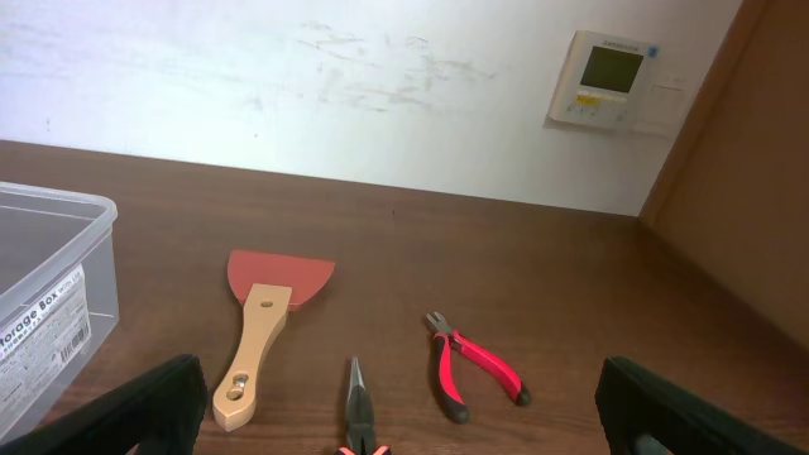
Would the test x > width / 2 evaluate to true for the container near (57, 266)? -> No.
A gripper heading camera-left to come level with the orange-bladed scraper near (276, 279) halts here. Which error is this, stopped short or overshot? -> Stopped short.
